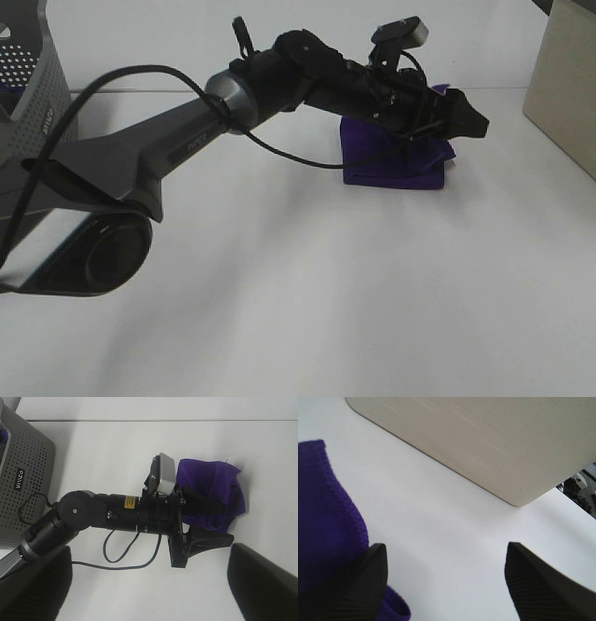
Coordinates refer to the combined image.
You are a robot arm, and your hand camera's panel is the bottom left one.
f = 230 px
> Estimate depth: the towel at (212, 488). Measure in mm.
I'd estimate 480 mm.
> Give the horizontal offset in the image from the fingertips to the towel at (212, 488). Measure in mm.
Maybe 138 mm right.
